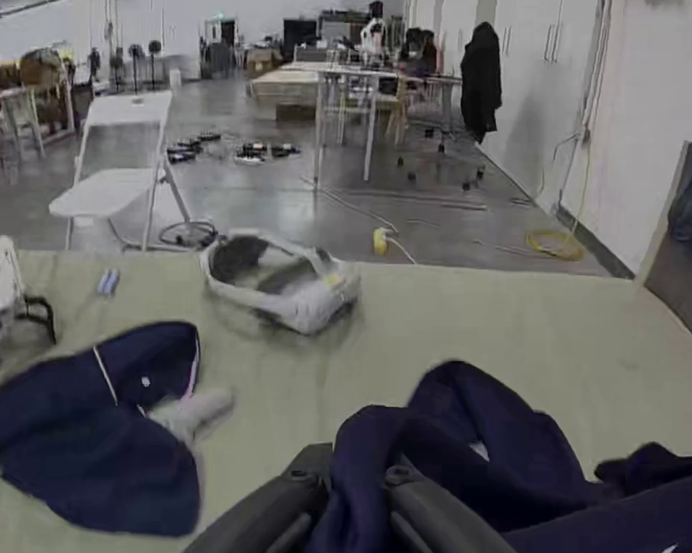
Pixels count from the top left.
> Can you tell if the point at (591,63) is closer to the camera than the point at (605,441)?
No.
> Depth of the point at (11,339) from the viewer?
Roughly 1.8 ft.
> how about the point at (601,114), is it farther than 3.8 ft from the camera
Yes.
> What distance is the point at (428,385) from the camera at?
Roughly 1.8 ft.
